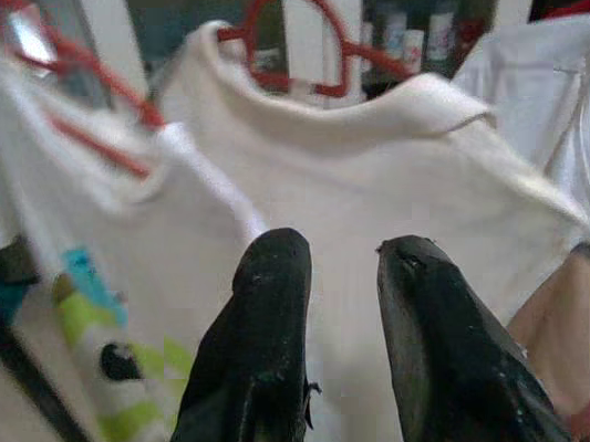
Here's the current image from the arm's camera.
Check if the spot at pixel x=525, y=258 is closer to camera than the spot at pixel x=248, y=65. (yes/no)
Yes
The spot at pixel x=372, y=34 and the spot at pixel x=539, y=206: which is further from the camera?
It's the spot at pixel x=372, y=34.
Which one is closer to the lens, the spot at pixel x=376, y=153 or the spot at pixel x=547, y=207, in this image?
The closer one is the spot at pixel x=547, y=207.
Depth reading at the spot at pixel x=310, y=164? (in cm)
Approximately 27.0 cm.
